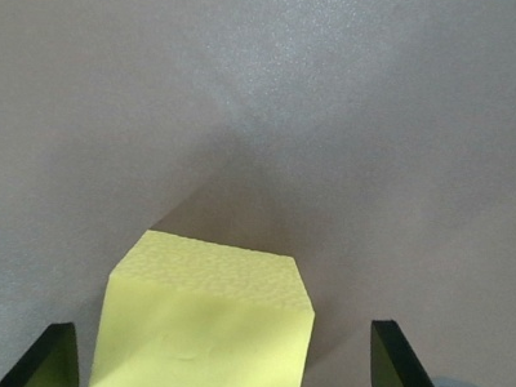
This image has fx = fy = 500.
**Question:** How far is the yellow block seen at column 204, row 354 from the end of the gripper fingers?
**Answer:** Measured from the fingertips, the yellow block seen at column 204, row 354 is 2.4 centimeters away.

